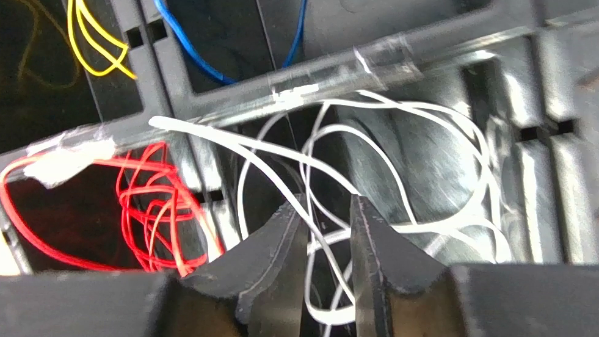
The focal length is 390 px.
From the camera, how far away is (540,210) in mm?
118

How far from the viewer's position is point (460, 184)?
7.75 inches

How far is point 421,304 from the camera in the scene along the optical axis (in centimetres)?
4.4

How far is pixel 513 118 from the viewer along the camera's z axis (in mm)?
114

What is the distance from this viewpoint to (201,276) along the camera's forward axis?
0.254ft

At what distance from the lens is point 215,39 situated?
16.2cm

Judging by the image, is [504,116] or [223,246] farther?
[223,246]

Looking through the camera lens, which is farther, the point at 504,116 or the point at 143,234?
the point at 143,234

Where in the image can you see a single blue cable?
(301, 12)

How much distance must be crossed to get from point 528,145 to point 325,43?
0.116 m

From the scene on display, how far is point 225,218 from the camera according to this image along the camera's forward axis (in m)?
0.155

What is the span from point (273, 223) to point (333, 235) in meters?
0.120

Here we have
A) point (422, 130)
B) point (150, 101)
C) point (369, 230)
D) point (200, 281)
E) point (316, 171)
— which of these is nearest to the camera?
point (200, 281)

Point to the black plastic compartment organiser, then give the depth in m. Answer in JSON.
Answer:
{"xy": [218, 94], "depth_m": 0.135}

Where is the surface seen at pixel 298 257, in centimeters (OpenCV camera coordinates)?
(0.0, 2.6, 11.7)

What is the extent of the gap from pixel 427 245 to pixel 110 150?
6.33 inches

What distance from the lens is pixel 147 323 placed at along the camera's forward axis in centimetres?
3.4

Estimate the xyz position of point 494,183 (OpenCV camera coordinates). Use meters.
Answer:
(0.097, 0.007, 0.189)

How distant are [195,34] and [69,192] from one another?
0.417 feet
